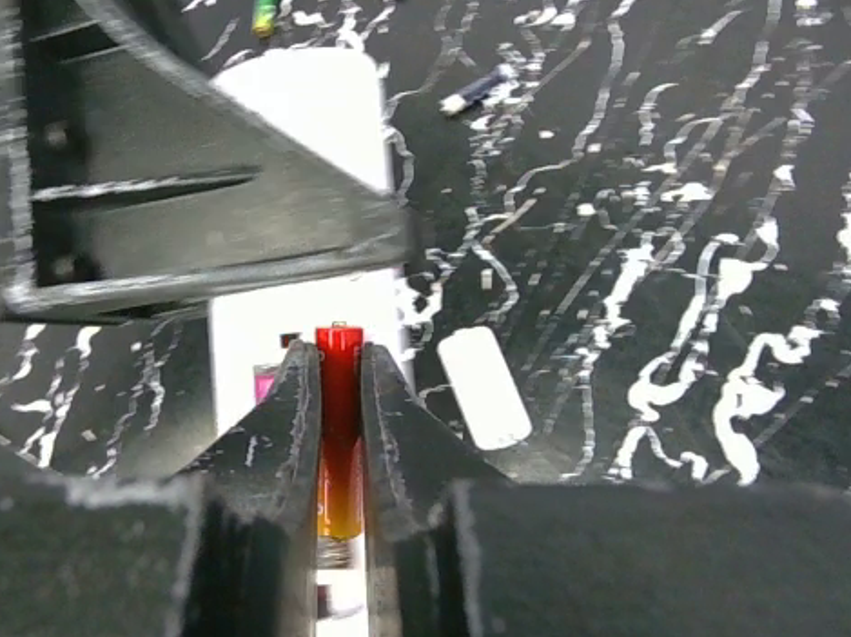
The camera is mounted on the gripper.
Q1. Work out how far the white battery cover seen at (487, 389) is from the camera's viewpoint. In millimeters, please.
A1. It's 359 mm away.

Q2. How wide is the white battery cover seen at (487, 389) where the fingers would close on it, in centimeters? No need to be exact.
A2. Just about 3 cm.

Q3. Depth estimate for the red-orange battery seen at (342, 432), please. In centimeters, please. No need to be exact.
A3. It's roughly 14 cm from the lens.

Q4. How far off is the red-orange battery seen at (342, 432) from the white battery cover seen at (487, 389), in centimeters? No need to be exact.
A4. About 24 cm, straight-line.

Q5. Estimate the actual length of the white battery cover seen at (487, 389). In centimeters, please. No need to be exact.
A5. Best guess, 6 cm.

